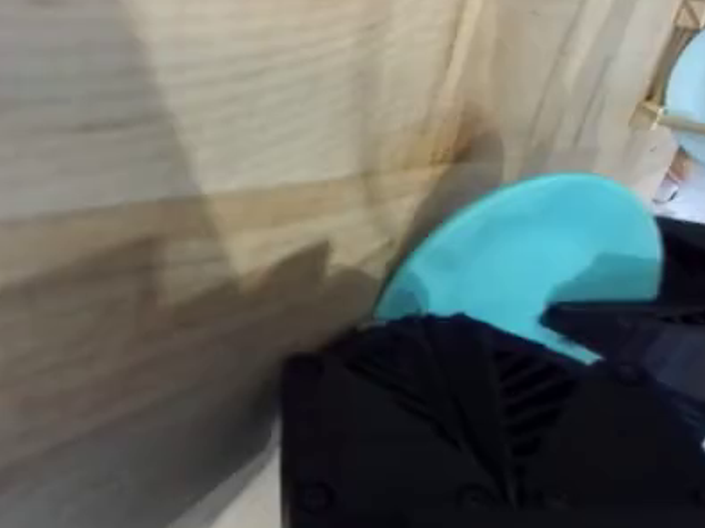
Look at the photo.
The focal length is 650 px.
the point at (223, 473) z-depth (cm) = 15.8
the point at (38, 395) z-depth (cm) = 9.1
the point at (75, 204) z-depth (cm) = 8.4
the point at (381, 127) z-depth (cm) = 15.3
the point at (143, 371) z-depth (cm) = 11.2
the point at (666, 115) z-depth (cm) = 48.4
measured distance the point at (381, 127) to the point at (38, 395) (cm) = 9.6
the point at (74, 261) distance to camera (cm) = 8.7
